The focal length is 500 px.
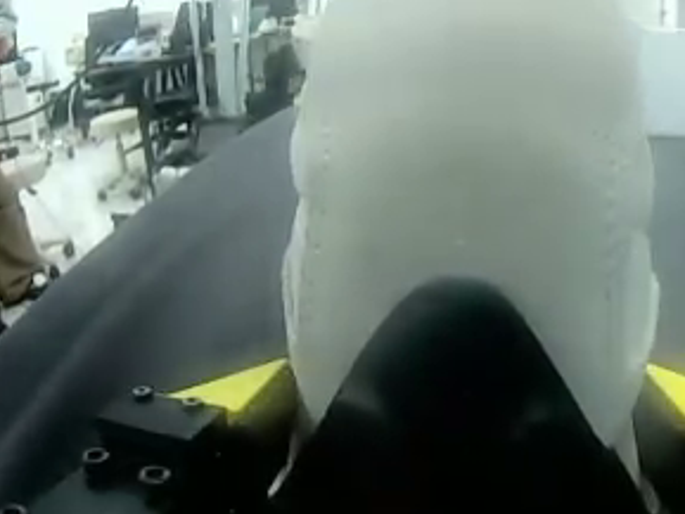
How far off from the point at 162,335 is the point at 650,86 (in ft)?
1.365

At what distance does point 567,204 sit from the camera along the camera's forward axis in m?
0.067

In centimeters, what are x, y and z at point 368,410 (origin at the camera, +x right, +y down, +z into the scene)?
(0.3, 2.3, 7.3)

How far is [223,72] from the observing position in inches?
82.83

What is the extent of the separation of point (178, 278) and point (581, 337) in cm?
19.1

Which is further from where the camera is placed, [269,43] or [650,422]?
[269,43]

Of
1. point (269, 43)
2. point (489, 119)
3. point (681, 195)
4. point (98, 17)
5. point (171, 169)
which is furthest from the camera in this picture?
point (98, 17)

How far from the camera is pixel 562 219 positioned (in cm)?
6.7

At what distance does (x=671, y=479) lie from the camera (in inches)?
2.83

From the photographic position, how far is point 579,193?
6.6 cm

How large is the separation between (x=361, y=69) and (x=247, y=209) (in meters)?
0.228

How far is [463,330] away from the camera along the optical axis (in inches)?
2.75

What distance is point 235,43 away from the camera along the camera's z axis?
2.072 m

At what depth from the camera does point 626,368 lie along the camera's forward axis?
0.077 meters

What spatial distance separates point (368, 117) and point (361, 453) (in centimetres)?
5.1

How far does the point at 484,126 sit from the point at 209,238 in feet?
0.705

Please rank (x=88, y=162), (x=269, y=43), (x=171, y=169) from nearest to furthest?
(x=171, y=169) → (x=88, y=162) → (x=269, y=43)

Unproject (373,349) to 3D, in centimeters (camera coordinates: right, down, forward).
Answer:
(0.4, 1.4, 7.6)

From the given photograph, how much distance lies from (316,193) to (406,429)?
39 millimetres

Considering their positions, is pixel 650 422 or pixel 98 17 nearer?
pixel 650 422

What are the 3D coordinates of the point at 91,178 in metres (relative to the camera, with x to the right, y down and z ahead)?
(-1.735, -0.455, 3.072)

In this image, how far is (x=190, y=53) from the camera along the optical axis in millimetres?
2047

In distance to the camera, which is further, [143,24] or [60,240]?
[143,24]
